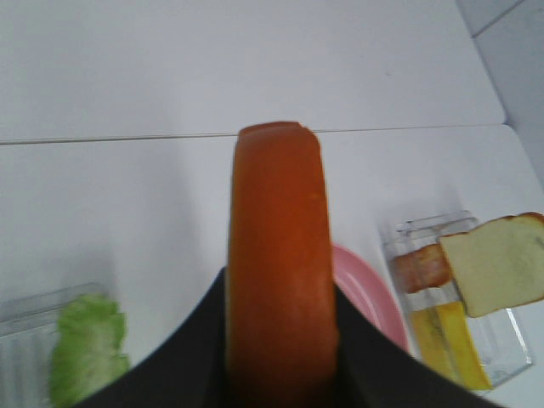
From the look of it, the spot at pixel column 168, row 189 is 42 centimetres from the camera.
In the real scene, the spot at pixel column 168, row 189 and the spot at pixel column 312, row 333 are separated by 37 centimetres, point to point.
The distance between the lens and the spot at pixel column 312, row 333 is 7 centimetres.
The estimated depth of the spot at pixel column 303, row 146 from the camera is 8 centimetres.
Along the camera's viewing axis, the spot at pixel column 131, row 103 is 44 centimetres out.
In this photo, of the spot at pixel column 41, row 222 and the spot at pixel column 337, row 121, the one closer to the camera is the spot at pixel column 41, row 222.
The spot at pixel column 215, row 254 has a depth from the camera of 42 centimetres.
